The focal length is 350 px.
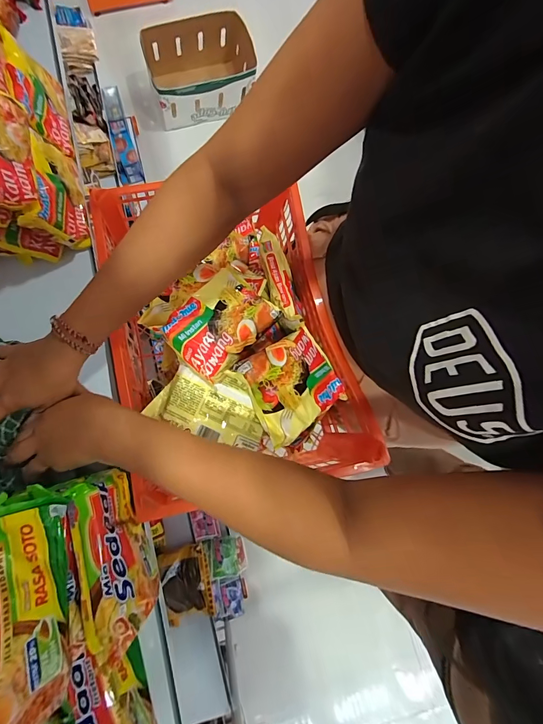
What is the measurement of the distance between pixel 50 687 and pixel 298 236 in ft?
1.571

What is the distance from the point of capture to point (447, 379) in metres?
0.249

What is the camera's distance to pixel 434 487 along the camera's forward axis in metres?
0.263

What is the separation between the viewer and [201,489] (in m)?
0.293

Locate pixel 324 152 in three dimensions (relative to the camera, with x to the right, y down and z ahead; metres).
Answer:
(0.039, -0.170, 0.269)

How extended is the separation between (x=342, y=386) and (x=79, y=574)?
1.058 feet

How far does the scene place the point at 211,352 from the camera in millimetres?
385

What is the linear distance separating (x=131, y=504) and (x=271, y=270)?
311mm

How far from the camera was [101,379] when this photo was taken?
38.5 centimetres

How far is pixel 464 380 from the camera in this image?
0.789 ft

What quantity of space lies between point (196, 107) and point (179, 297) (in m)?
1.270

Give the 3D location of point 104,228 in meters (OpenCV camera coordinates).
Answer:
(-0.230, -0.185, 0.423)

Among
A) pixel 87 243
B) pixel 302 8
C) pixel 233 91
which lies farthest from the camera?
pixel 302 8

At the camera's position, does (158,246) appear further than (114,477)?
No

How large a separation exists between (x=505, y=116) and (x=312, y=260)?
0.274 m

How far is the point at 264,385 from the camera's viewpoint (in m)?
0.381

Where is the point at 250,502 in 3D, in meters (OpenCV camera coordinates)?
(-0.022, 0.107, 0.292)

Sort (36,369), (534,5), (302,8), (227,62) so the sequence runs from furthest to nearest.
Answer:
1. (302,8)
2. (227,62)
3. (36,369)
4. (534,5)

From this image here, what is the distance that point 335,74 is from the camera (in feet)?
0.702

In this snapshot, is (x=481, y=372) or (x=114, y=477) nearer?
(x=481, y=372)

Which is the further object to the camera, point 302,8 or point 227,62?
point 302,8

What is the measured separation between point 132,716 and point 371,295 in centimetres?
41.5

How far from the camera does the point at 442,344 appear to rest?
0.828ft
